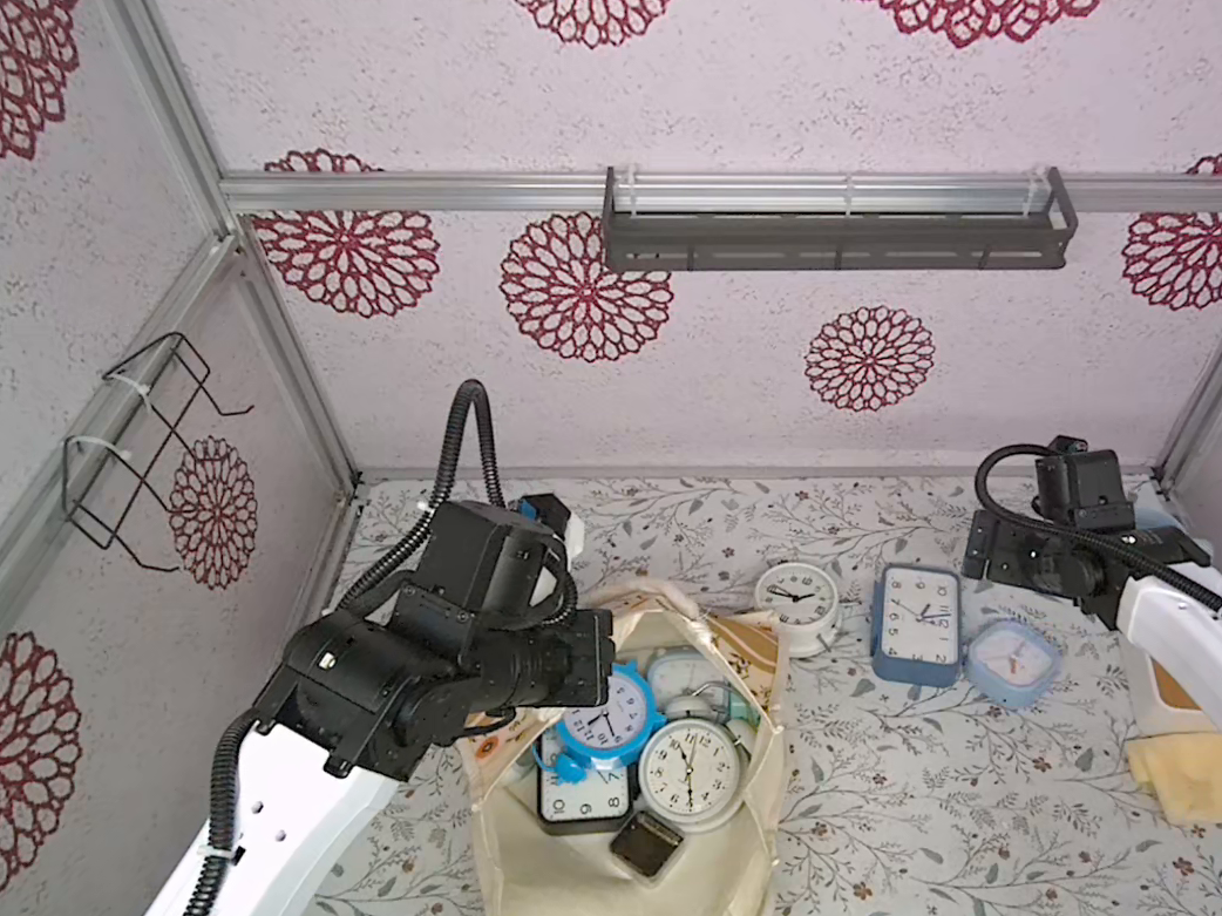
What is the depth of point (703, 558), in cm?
114.4
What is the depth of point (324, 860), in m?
0.43
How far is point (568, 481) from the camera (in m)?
1.23
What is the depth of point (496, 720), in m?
0.58
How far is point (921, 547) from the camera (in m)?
1.17
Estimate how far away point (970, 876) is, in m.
0.88
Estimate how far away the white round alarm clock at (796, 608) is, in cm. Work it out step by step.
Endpoints: (796, 562), (796, 655)
Physical span ≈ 11.4 cm
Span in the image = 655 - 562 = 93 px
Focal length ≈ 870 px
Distance = focal length * physical span / span in the image = 870 * 11.4 / 93 = 106.6 cm
